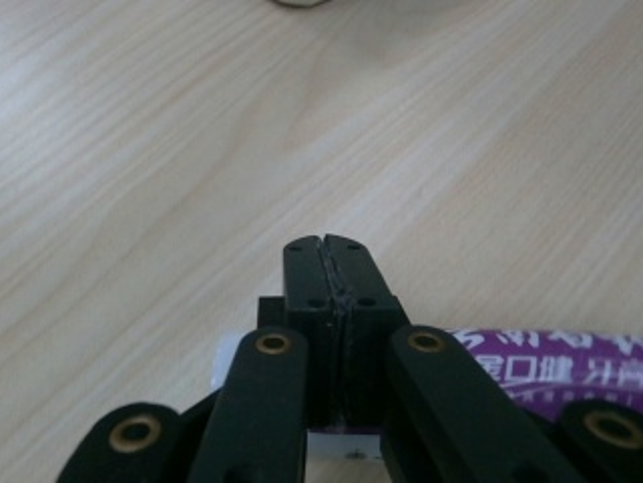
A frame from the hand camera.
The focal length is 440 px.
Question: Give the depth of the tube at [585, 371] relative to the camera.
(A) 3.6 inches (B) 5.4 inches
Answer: A

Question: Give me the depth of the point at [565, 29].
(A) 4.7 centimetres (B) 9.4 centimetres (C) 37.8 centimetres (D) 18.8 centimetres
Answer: D

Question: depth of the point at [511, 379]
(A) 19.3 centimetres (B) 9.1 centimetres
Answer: B

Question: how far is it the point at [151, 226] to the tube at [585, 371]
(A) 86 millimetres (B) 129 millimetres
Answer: B

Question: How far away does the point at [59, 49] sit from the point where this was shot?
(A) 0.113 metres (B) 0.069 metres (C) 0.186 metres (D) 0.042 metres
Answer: C

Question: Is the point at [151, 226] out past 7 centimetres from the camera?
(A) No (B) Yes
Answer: B

